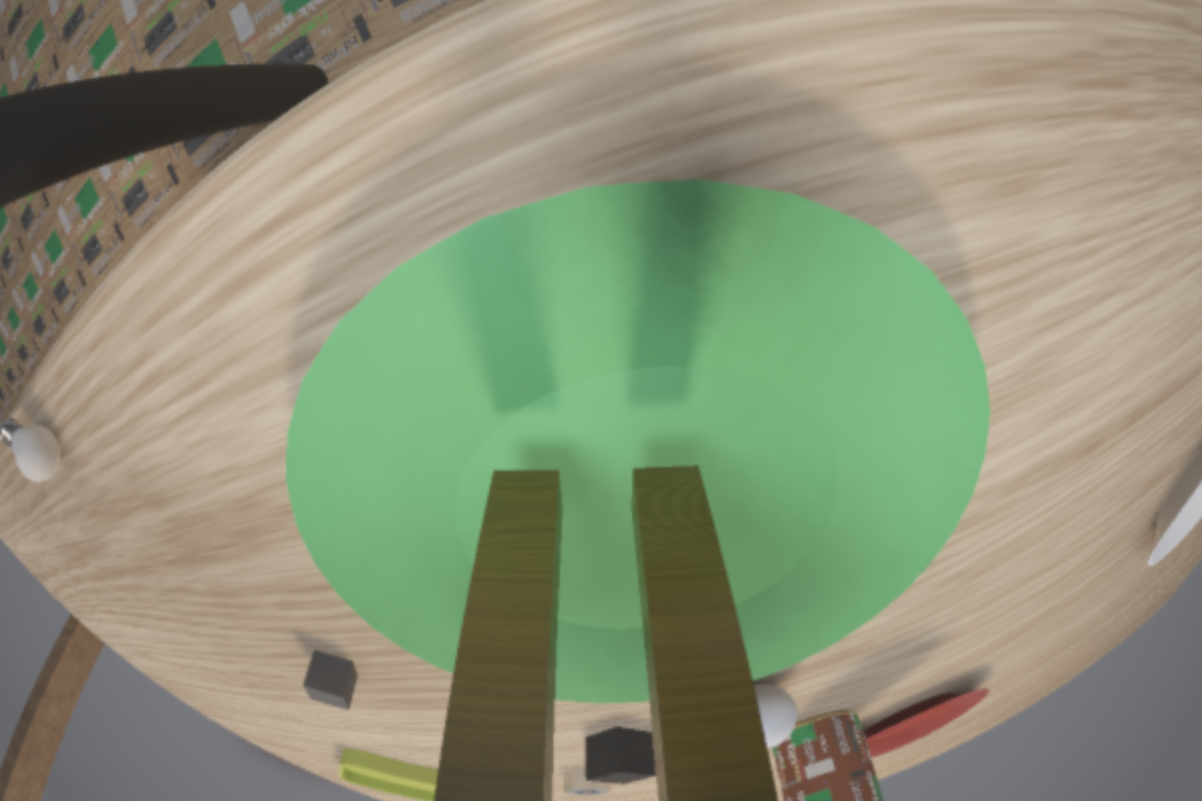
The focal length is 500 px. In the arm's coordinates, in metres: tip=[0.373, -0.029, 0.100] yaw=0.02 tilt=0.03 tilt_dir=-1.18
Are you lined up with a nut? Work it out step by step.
Nut: at (576, 781)
Where the gripper would land: (594, 442)
Error right in the picture ≈ -0.020 m
Error up in the picture ≈ -0.342 m
Picture right, in the arm's axes = (cos(yaw), sin(yaw)) = (cos(0.02), sin(0.02)) = (1.000, 0.020)
Picture up, in the arm's axes = (-sin(yaw), cos(yaw)) = (-0.020, 1.000)
Move = error right × picture right + error up × picture up = -0.020 × (1.000, 0.020) + (-0.342) × (-0.020, 1.000) = (-0.013, -0.342) m
Target = tip + move = (0.373, -0.029) + (-0.013, -0.342) = (0.360, -0.371) m
Length of the move = √((-0.013)² + (-0.342)²) = 0.342 m
Lined up (within 0.02 m)? 0.342 ≥ 0.02, so no
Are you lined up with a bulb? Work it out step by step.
Bulb: at (49, 445)
Where the gripper would land: (594, 442)
Error right in the picture ≈ -0.220 m
Error up in the picture ≈ -0.007 m
Picture right, in the arm's axes = (cos(yaw), sin(yaw)) = (cos(0.02), sin(0.02)) = (1.000, 0.020)
Picture up, in the arm's axes = (-sin(yaw), cos(yaw)) = (-0.020, 1.000)
Move = error right × picture right + error up × picture up = -0.220 × (1.000, 0.020) + (-0.007) × (-0.020, 1.000) = (-0.220, -0.011) m
Target = tip + move = (0.373, -0.029) + (-0.220, -0.011) = (0.153, -0.040) m
Length of the move = √((-0.220)² + (-0.011)²) = 0.220 m
Lined up (within 0.02 m)? 0.220 ≥ 0.02, so no
